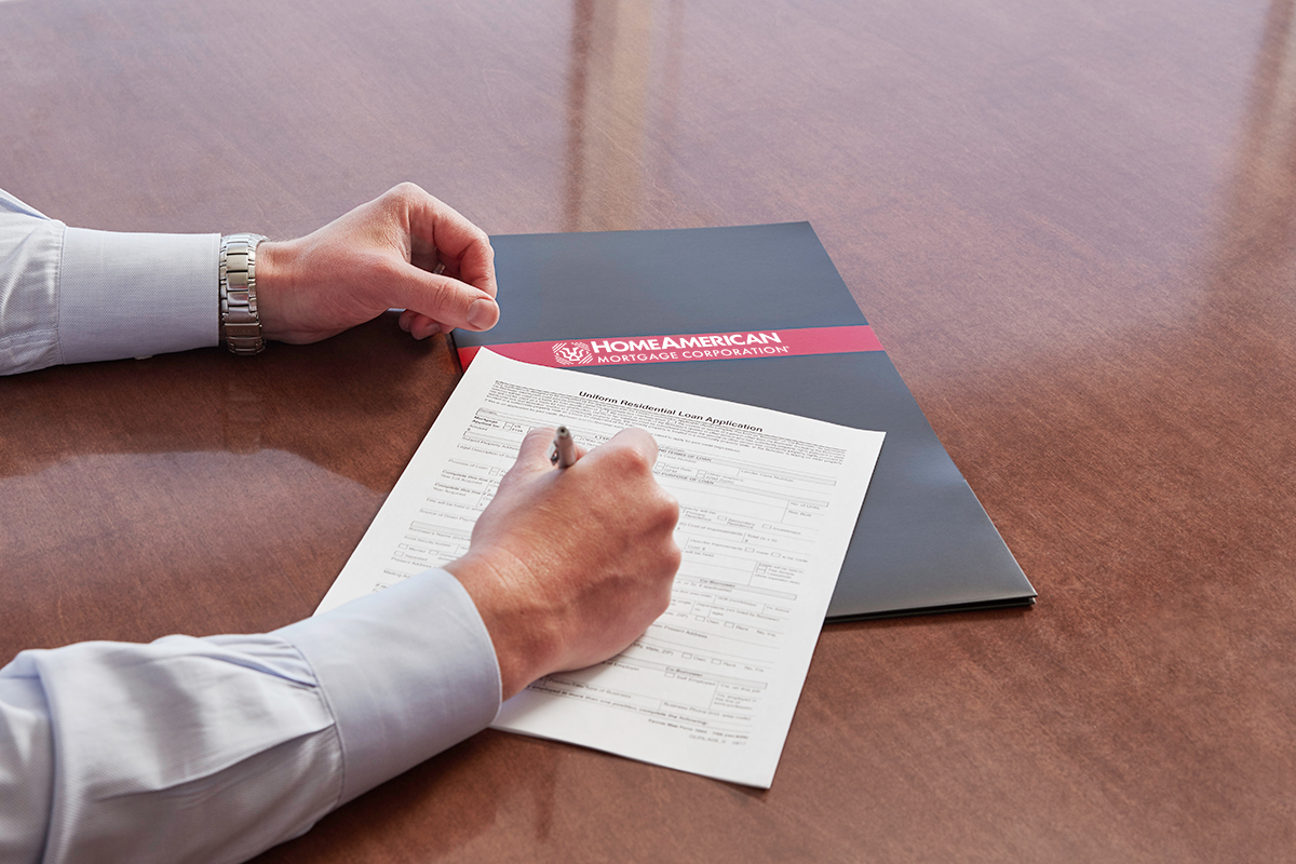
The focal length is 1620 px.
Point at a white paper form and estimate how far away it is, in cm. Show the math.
Pixel: (721, 576)
Edge pixels: (419, 447), (815, 637)
Size in pixels = √((815 - 419)² + (637 - 447)²) = 439 px
Physical size ≈ 20.0 cm
Depth = focal length × physical size / size in pixels = 1620 × 20.0 / 439 = 73.8 cm
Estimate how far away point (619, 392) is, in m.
0.820
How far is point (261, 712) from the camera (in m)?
0.632
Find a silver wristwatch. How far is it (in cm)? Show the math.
Pixel: (240, 294)
Edge pixels: (238, 234), (242, 354)
Size in pixels = √((242 - 238)² + (354 - 234)²) = 120 px
Physical size ≈ 6.1 cm
Depth = focal length × physical size / size in pixels = 1620 × 6.1 / 120 = 82.3 cm
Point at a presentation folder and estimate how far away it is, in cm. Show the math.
Pixel: (769, 363)
Edge pixels: (512, 234), (1033, 592)
Size in pixels = √((1033 - 512)² + (592 - 234)²) = 632 px
Physical size ≈ 33.4 cm
Depth = focal length × physical size / size in pixels = 1620 × 33.4 / 632 = 85.6 cm
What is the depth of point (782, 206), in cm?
98.2
